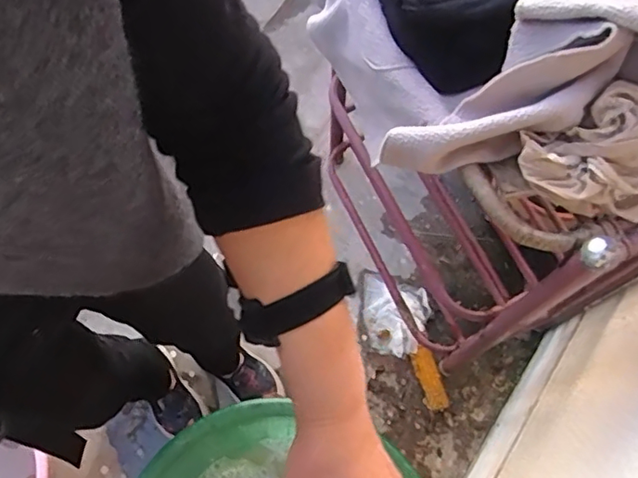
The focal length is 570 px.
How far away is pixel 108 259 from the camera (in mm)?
327

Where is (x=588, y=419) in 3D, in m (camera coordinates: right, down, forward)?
(0.337, 0.226, 0.724)

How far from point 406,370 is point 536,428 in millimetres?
346

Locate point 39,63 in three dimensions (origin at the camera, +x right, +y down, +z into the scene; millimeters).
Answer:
(-100, -63, 199)

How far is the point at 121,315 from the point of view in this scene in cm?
74.6

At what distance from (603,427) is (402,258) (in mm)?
646

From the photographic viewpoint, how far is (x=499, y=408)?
1165mm

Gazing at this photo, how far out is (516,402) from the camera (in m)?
1.072

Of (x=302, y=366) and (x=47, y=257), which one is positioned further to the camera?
(x=302, y=366)

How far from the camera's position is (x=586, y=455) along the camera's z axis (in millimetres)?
678

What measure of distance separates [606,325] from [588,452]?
0.264 metres

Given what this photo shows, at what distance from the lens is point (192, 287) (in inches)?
31.24

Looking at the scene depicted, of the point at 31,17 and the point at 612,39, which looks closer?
the point at 31,17

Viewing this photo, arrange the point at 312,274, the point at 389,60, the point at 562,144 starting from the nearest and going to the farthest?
the point at 312,274, the point at 562,144, the point at 389,60

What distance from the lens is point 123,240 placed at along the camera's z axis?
0.327 m

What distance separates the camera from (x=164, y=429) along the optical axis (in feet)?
3.745

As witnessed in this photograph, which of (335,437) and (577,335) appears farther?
(577,335)

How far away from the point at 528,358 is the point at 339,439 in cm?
95.7

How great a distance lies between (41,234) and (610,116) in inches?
20.46

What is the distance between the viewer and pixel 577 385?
82.3 centimetres

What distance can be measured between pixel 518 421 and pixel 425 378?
20.9cm

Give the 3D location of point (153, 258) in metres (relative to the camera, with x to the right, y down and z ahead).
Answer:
(-0.115, 0.014, 0.388)

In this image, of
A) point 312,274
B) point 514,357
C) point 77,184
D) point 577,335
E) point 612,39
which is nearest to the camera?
point 77,184
